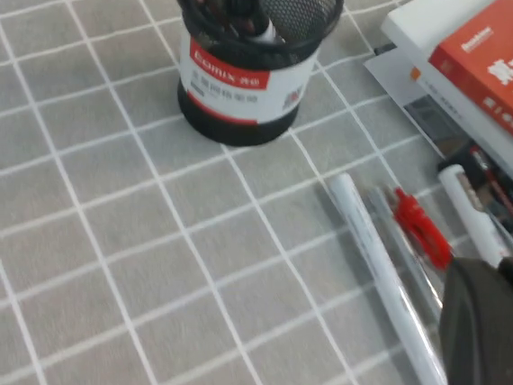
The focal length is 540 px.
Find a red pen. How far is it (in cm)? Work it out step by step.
Position in the image: (410, 215)
Edges: (411, 236), (431, 221)
Apparent span = sqrt((431 - 411)^2 + (236 - 221)^2) = 25 px
True span ≈ 1.6 cm
Distance = focal length * true span / apparent span = 540 * 1.6 / 25 = 34.6 cm
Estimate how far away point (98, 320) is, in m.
0.289
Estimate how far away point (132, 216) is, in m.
0.319
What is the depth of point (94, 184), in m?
0.324
